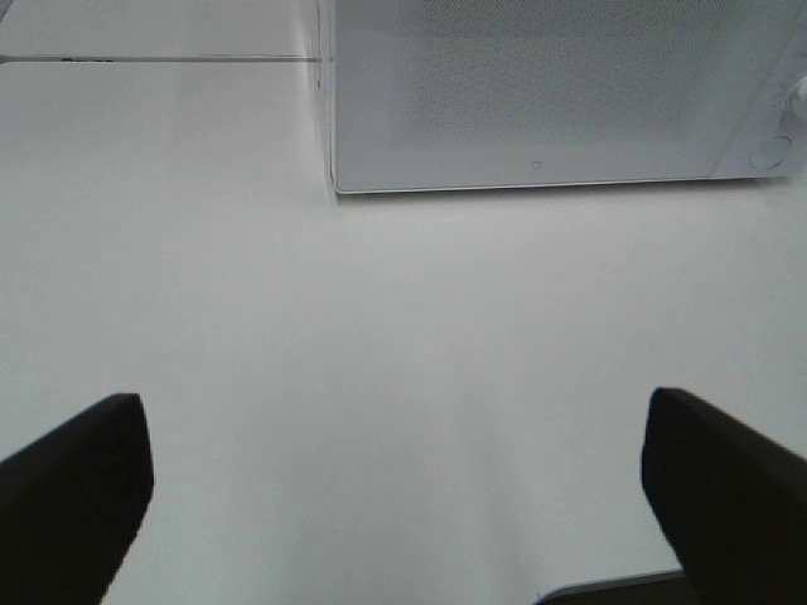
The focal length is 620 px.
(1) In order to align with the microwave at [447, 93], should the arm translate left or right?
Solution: right
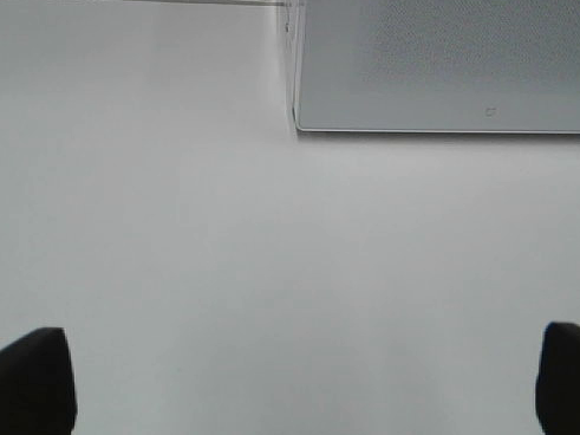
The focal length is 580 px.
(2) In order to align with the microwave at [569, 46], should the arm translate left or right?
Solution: right
